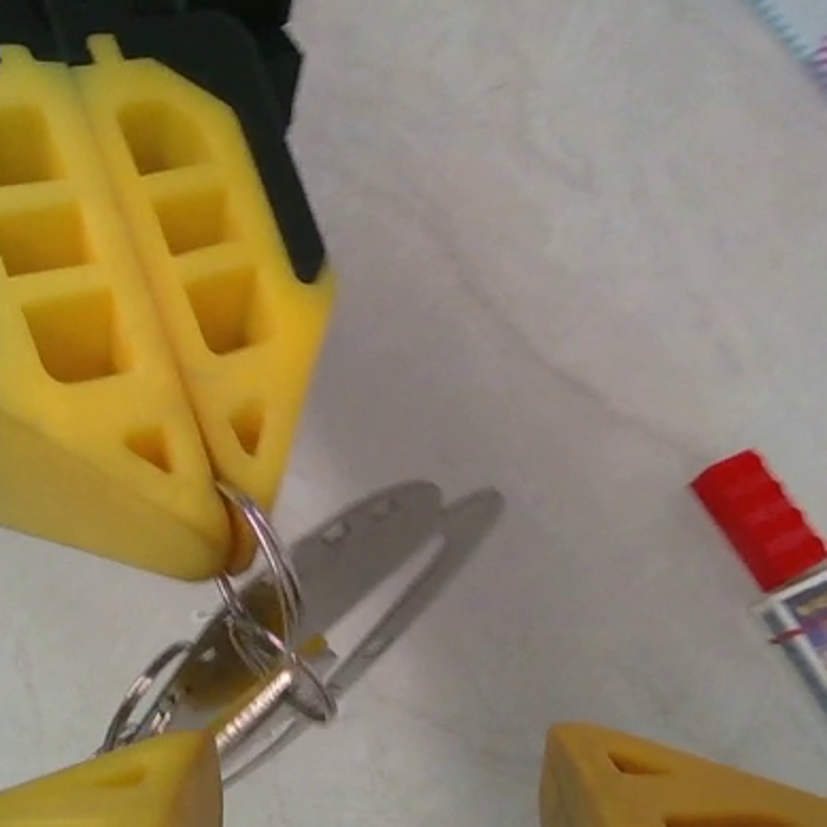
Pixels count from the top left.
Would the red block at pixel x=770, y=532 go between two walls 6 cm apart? yes
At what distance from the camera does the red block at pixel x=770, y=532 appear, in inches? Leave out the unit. 15.5
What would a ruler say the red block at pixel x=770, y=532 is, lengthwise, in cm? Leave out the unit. 6.3
